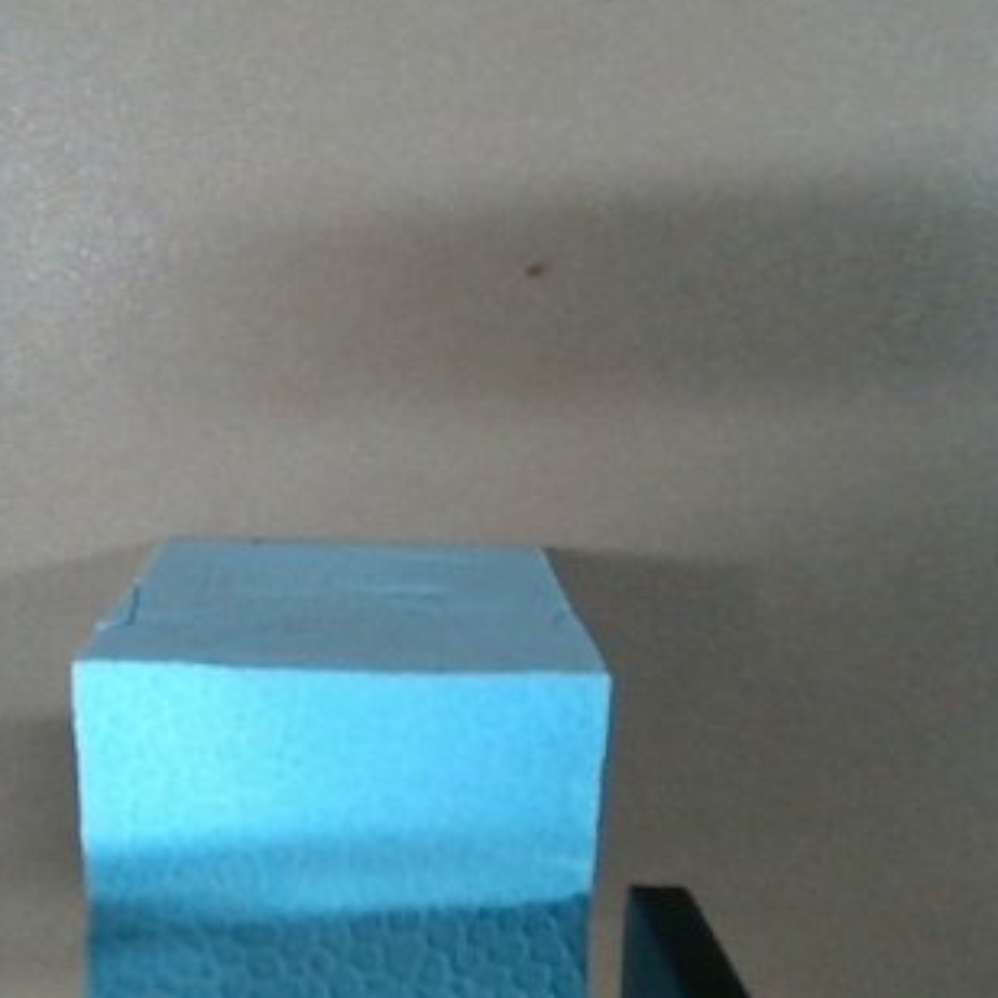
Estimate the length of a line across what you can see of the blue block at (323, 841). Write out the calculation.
True span ≈ 5.5 cm
Endpoints: (84, 834), (595, 849)
Apparent span = √((595 - 84)² + (849 - 834)²) = 511 px
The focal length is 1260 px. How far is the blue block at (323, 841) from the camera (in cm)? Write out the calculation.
Depth = focal length × true span / apparent span = 1260 × 5.5 / 511 = 13.6 cm
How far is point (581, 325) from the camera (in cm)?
17.9
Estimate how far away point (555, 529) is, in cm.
18.4
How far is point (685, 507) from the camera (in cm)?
18.2
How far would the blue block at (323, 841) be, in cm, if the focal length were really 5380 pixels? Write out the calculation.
Depth = focal length × true span / apparent span = 5380 × 5.5 / 511 = 57.9 cm
